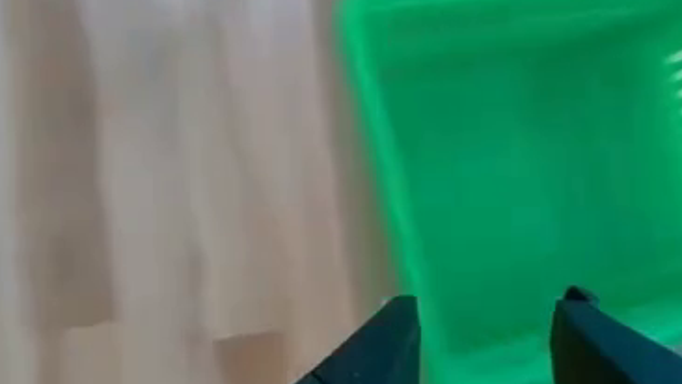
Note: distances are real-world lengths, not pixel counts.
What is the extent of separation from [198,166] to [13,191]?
0.09 meters

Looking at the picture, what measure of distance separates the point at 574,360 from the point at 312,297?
274mm

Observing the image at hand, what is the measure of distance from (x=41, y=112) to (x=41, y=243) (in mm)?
69

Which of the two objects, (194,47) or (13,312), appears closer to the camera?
(13,312)

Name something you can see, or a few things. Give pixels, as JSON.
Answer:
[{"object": "green basket", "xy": [608, 159]}]

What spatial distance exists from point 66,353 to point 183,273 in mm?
69

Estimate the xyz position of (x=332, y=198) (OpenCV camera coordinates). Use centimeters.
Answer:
(-0.3, 0.4, 36.3)

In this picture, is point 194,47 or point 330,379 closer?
point 330,379

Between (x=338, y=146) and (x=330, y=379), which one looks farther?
(x=338, y=146)

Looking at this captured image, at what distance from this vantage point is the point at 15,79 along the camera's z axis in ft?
1.14

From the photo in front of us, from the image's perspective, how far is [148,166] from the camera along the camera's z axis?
0.35 metres

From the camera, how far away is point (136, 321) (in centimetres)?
33.6

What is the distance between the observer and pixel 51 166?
0.34 m

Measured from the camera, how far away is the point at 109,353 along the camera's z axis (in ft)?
1.09

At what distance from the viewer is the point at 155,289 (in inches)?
13.40

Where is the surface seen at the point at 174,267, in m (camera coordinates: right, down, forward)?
(-0.089, 0.041, 0.344)

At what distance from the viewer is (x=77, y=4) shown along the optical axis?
0.36 metres

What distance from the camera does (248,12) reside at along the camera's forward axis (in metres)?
0.37
